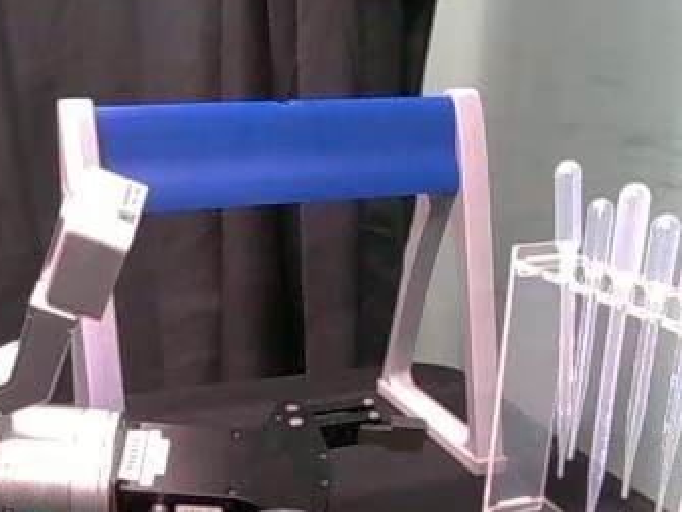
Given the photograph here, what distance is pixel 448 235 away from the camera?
2.388ft

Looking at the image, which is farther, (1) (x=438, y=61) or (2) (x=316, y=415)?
(1) (x=438, y=61)

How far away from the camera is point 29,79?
110.4 centimetres

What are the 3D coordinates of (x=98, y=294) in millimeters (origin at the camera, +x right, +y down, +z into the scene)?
(-86, 13, 276)

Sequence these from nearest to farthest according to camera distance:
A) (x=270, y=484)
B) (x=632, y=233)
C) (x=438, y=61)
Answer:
1. (x=270, y=484)
2. (x=632, y=233)
3. (x=438, y=61)

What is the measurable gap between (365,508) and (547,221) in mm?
687

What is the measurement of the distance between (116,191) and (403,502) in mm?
369

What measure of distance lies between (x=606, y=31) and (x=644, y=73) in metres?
0.091

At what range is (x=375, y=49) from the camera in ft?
2.955

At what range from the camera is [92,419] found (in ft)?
1.147

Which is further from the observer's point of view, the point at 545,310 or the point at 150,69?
the point at 150,69

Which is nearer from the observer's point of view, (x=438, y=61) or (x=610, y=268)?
(x=610, y=268)

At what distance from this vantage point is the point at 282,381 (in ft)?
2.532

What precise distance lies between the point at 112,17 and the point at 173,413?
0.633 meters

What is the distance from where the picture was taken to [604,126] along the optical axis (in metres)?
1.039

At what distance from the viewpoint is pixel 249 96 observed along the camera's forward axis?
1012mm

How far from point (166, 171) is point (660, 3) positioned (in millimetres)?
664

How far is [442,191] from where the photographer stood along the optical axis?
1.978 ft

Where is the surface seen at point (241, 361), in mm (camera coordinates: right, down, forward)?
(-135, 143, 1070)

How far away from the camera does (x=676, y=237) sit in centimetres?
42.6

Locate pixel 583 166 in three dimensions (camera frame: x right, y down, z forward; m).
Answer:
(0.304, -0.110, 1.078)

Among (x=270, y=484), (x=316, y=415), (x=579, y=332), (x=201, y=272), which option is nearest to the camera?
(x=270, y=484)

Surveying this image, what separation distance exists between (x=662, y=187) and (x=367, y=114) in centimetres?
50.5
